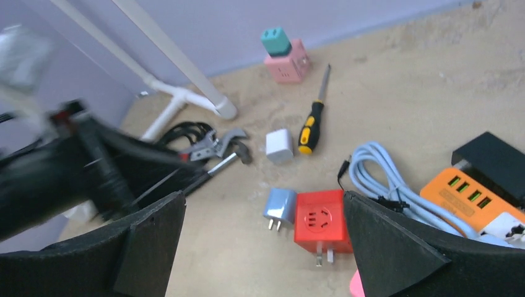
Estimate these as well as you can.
**In a coordinate system for this image where y increases upward, would the blue charger @ x=279, y=210 get a lower y value than the white charger @ x=279, y=145?**
yes

**With pixel rows counted downward from the top edge, which has the smaller row number, the white charger @ x=279, y=145 or the blue charger @ x=279, y=210?**
the white charger

